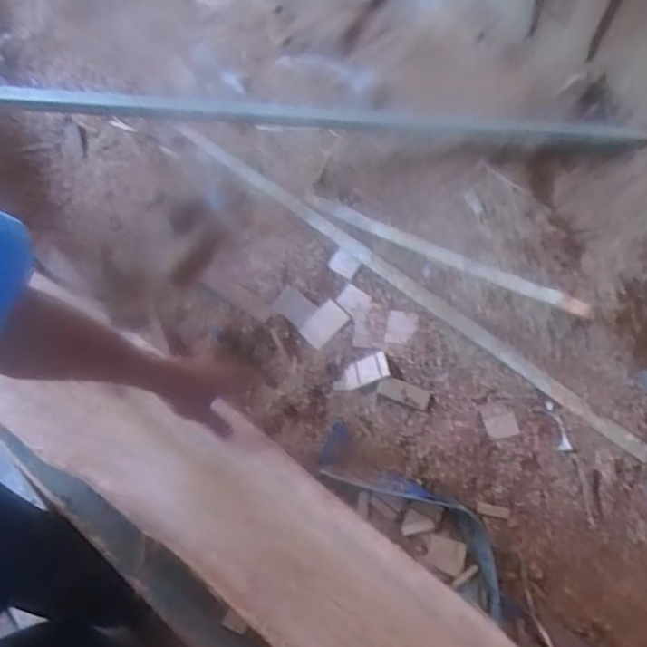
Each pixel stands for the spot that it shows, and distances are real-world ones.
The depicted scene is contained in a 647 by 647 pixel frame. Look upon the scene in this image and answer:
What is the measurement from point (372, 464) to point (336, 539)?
2.014ft

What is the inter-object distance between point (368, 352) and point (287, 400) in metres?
0.215

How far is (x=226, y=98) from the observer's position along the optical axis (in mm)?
1766

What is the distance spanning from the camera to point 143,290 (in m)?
1.476

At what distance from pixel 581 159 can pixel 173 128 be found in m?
1.188

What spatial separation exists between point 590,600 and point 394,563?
724 millimetres

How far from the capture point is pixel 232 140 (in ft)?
5.570

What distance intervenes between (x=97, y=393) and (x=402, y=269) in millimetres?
851

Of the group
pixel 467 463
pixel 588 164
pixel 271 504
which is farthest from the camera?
pixel 588 164

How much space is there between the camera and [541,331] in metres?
1.351

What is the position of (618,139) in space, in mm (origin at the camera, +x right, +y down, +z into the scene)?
(1018, -636, 2098)

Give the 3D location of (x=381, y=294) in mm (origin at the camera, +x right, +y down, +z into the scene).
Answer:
(139, -68, 1451)

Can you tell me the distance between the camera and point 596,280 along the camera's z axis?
1472 millimetres

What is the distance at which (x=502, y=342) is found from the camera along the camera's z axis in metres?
1.370

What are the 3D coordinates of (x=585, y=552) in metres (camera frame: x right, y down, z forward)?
(0.531, 0.463, 1.230)

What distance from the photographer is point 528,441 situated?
4.262 ft

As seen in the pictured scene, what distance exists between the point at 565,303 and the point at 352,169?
0.633 m

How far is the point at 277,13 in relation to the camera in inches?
80.98

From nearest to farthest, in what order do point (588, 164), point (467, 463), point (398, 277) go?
point (467, 463) → point (398, 277) → point (588, 164)

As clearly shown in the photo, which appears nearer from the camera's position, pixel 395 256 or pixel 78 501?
pixel 78 501

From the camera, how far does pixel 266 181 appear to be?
166.2cm

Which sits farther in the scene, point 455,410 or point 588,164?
point 588,164
